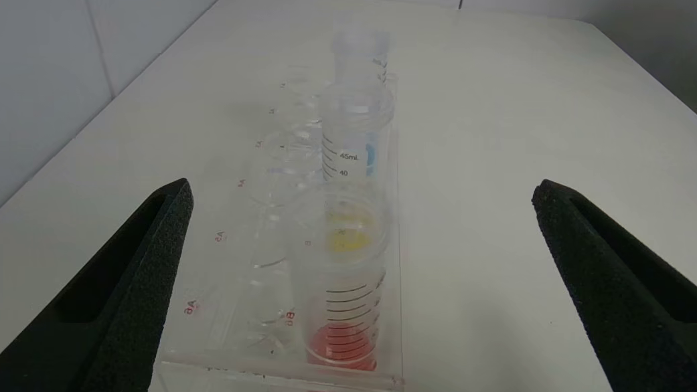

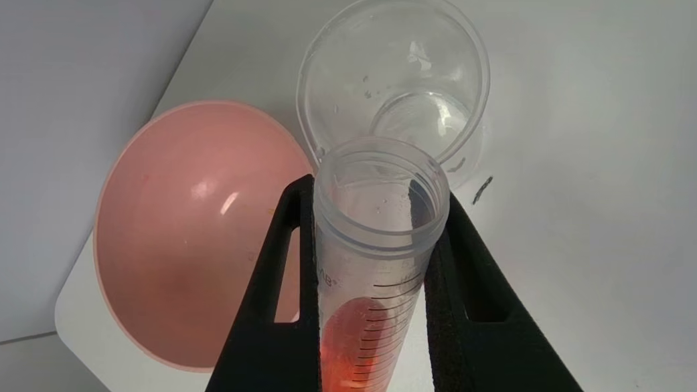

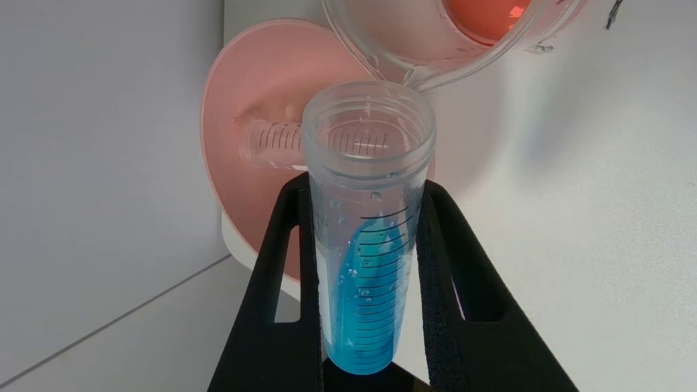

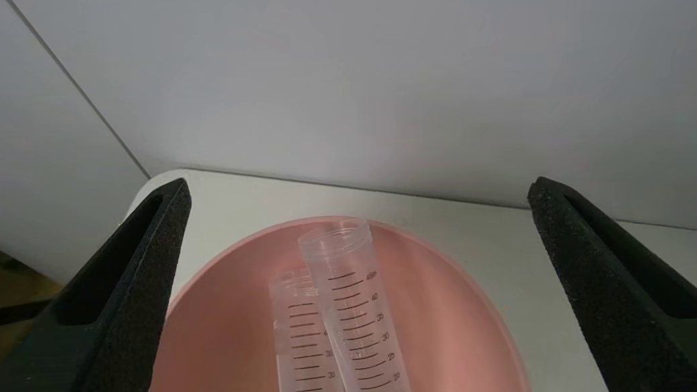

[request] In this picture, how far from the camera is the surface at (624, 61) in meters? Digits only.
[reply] 0.180
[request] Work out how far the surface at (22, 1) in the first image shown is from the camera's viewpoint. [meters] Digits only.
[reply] 0.291
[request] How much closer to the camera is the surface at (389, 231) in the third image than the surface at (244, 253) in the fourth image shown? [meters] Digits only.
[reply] 0.084
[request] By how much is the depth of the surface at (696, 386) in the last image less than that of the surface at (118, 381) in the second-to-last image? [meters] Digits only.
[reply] 0.313
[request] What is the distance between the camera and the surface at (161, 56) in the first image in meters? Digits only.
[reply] 0.483
